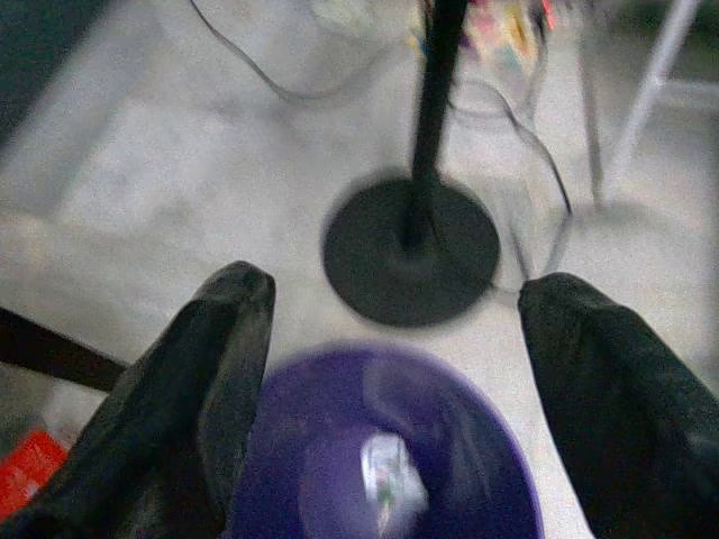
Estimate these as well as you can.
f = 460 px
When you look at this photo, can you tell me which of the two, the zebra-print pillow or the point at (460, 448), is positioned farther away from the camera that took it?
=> Not in this picture
Give a pixel on the scrap, and its distance along the optical axis in inches.
=> (388, 473), 23.6 inches
In this picture, how far from the camera is the point at (666, 49), in inches?
=> 25.8
